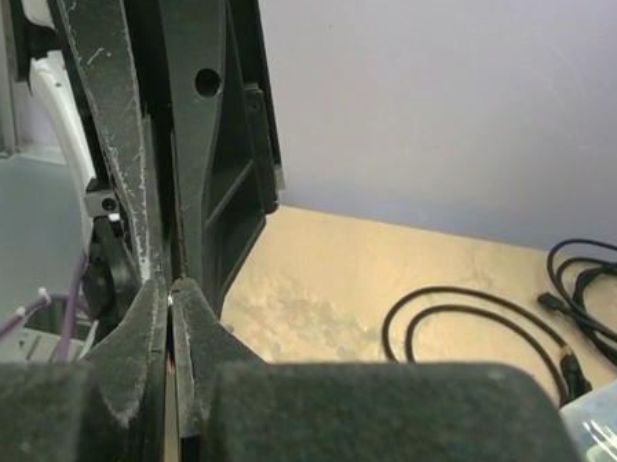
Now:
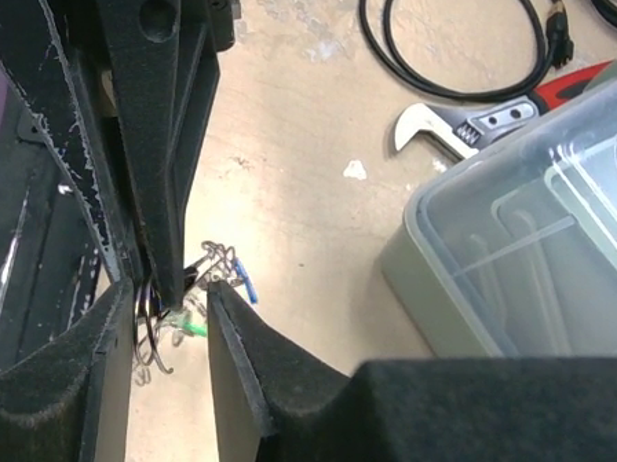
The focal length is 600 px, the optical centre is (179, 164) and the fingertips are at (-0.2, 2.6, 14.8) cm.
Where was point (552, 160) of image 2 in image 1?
[595, 437]
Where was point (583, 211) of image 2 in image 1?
out of view
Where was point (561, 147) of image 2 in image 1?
[599, 426]
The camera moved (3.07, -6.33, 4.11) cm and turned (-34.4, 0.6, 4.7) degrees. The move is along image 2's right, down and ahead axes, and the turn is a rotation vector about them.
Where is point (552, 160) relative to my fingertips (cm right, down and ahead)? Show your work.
Same point in image 1: (595, 437)
Lens distortion: small
With the camera's turn undone = (595, 437) rotated by (34.4, -0.6, -4.7) degrees = (566, 27)
Disparity in y = 27 − 160 = -133 px
Pixels from centre = 27 − 164 = -137 px
Depth = (focal length × move down − pixels from centre × move ahead) / disparity = (600 × (-6.33) − (-137) × 4.11) / (-133) = (-3798 − (-563.07)) / (-133) = -3234.93 / (-133) = 24.3 cm
Right of the camera ≈ 15.3 cm
Down from the camera ≈ -0.2 cm
Offset = (right, down, depth) − fingertips = (15.3, -0.2, 24.3) − (-0.2, 2.6, 14.8) = (15.5, -2.8, 9.5) cm
Between the fingers? no
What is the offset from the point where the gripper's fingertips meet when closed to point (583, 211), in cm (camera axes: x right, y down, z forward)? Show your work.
Same point in image 1: out of view, so can't triangulate
Estimated depth ≈ 23.7 cm
Right of the camera ≈ 16.2 cm
Down from the camera ≈ 1.9 cm
Offset = (right, down, depth) − fingertips = (16.2, 1.9, 23.7) − (-0.2, 2.6, 14.8) = (16.4, -0.7, 8.9) cm
Between the fingers? no
